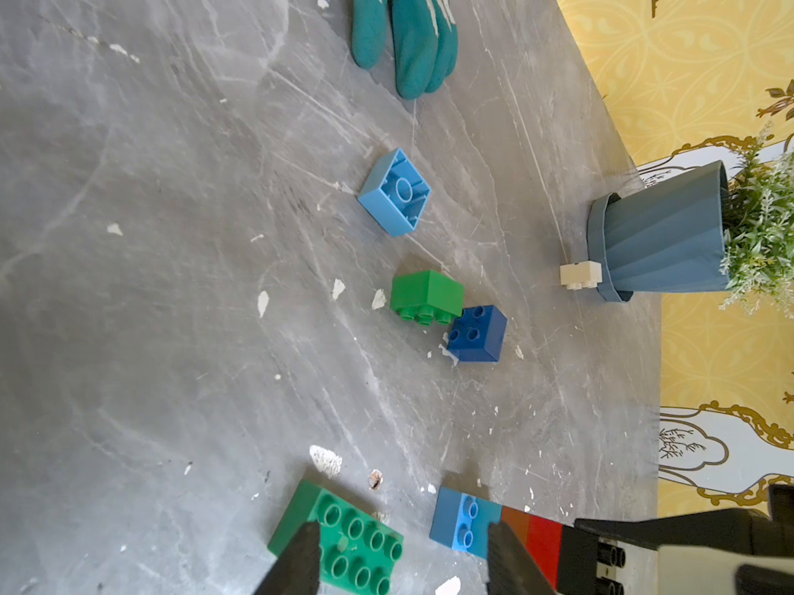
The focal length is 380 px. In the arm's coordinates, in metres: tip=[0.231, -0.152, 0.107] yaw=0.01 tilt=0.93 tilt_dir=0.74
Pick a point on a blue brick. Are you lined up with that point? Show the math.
Blue brick: at (393, 196)
Where the gripper would land if lowered straight down: (238, 470)
Error right in the picture: about 0.073 m
Error up in the picture: about 0.131 m
Picture right, in the arm's axes = (cos(yaw), sin(yaw)) = (cos(0.01), sin(0.01)) = (1.000, 0.010)
Picture up, in the arm's axes = (-sin(yaw), cos(yaw)) = (-0.010, 1.000)
Move = error right * picture right + error up * picture up = 0.073 * (1.000, 0.010) + 0.131 * (-0.010, 1.000) = (0.072, 0.132) m
New position = tip + move = (0.231, -0.152) + (0.072, 0.132) = (0.303, -0.020) m
Length of the move = sqrt(0.072^2 + 0.132^2) = 0.150 m
Lined up (within 0.02 m)? 0.150 >= 0.02, so no
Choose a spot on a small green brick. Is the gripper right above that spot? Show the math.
Small green brick: at (427, 295)
Where the gripper would land if lowered straight down: (238, 470)
Error right in the picture: about 0.090 m
Error up in the picture: about 0.079 m
Picture right, in the arm's axes = (cos(yaw), sin(yaw)) = (cos(0.01), sin(0.01)) = (1.000, 0.010)
Picture up, in the arm's axes = (-sin(yaw), cos(yaw)) = (-0.010, 1.000)
Move = error right * picture right + error up * picture up = 0.090 * (1.000, 0.010) + 0.079 * (-0.010, 1.000) = (0.089, 0.080) m
New position = tip + move = (0.231, -0.152) + (0.089, 0.080) = (0.320, -0.072) m
Length of the move = sqrt(0.089^2 + 0.080^2) = 0.120 m
Lined up (within 0.02 m)? 0.120 >= 0.02, so no
